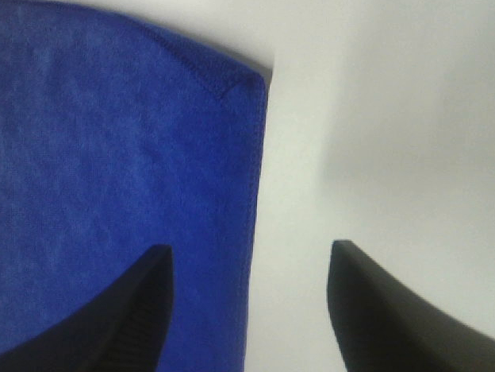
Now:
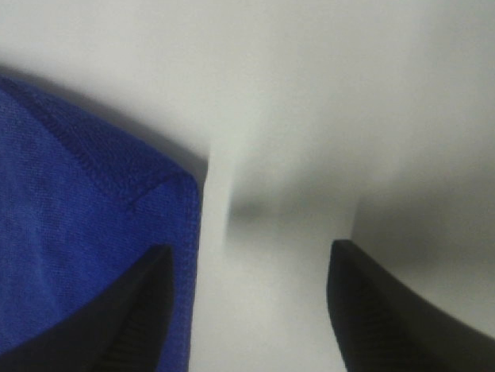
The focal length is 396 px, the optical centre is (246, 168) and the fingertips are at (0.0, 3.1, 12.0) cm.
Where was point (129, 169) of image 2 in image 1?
[222, 69]
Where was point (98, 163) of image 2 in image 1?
[199, 65]
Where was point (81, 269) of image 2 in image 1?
[170, 164]
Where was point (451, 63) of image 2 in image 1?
out of view
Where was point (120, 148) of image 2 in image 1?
[213, 55]
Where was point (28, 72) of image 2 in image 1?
[129, 9]
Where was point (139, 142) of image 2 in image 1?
[220, 53]
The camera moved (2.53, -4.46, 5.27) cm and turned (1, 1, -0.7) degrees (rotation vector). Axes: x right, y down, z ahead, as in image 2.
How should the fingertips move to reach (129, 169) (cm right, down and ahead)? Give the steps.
In image 1: (222, 69)
Lens distortion: small
Corrected for the turn = (222, 69) rotated by (-1, -1, 0.7) degrees = (216, 76)
Shift in y = 76 − 169 = -93 px
Pixels from centre = 76 − 168 = -92 px
Depth = (focal length × move down − pixels from centre × move ahead) / shift = (396 × (-4.46) − (-92) × 5.27) / (-93) = (-1766.16 − (-484.84)) / (-93) = -1281.32 / (-93) = 13.8 cm
Right of the camera = (x − centre x) × depth / focal length = (129 − 246) × 13.8 / 396 = -4.1 cm
Down from the camera = (y − centre y) × depth / focal length = (169 − 168) × 13.8 / 396 = 0.0 cm
From the fingertips = (right, down, depth) − fingertips = (-4.1, 0.0, 13.8) − (0.0, 3.1, 12.0) = (-4.1, -3.1, 1.8) cm
Between the fingers? no
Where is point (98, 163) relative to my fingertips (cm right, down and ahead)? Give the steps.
In image 1: (199, 65)
Lens distortion: small
Corrected for the turn = (199, 65) rotated by (-1, -1, 0.7) degrees = (193, 72)
Shift in x = 193 − 98 = 95 px
Pixels from centre = 193 − 246 = -53 px
Depth = (focal length × move right − pixels from centre × move ahead) / shift = (396 × 2.53 − (-53) × 5.27) / 95 = (1001.88 − (-279.31)) / 95 = 1281.19 / 95 = 13.5 cm
Right of the camera = (x − centre x) × depth / focal length = (98 − 246) × 13.5 / 396 = -5.0 cm
Down from the camera = (y − centre y) × depth / focal length = (163 − 168) × 13.5 / 396 = -0.2 cm
From the fingertips = (right, down, depth) − fingertips = (-5.0, -0.2, 13.5) − (0.0, 3.1, 12.0) = (-5.0, -3.3, 1.5) cm
Between the fingers? no
